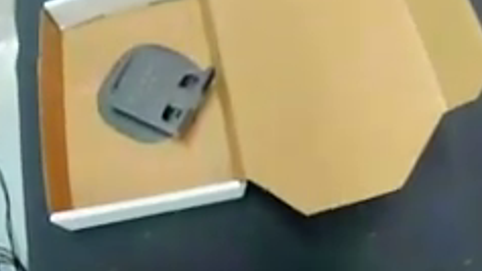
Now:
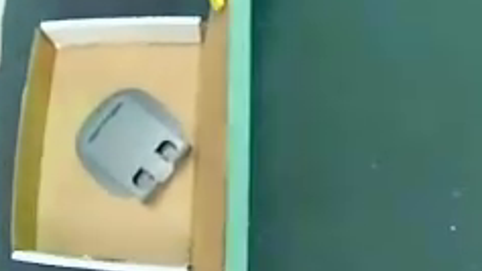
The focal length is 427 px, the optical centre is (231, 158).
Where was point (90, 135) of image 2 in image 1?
[111, 88]
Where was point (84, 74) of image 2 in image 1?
[92, 46]
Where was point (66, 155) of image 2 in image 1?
[89, 119]
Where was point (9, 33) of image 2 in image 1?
[18, 27]
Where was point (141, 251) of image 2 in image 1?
[183, 190]
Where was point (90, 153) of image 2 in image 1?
[114, 105]
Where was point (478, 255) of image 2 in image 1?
out of view
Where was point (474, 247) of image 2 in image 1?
out of view
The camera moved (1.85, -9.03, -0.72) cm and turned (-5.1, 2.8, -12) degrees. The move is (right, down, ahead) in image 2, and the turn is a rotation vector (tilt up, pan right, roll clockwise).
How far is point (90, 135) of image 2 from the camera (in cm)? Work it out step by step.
Match in image 1: (111, 88)
Lens distortion: too large to triangulate
Depth ≈ 33.7 cm
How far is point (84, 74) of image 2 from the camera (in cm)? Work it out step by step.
Match in image 1: (92, 46)
Lens distortion: too large to triangulate
Depth ≈ 36.2 cm
